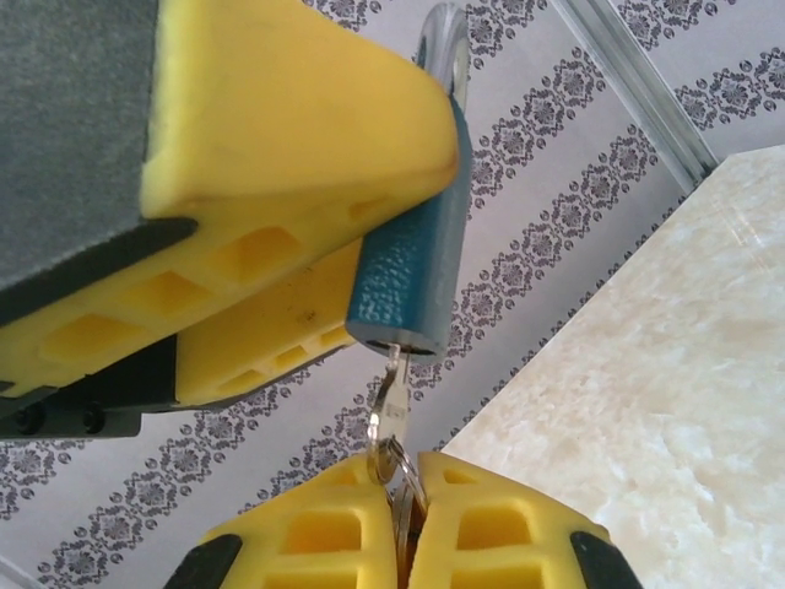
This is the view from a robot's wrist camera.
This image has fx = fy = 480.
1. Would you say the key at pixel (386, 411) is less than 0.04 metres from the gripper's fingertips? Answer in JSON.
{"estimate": true}
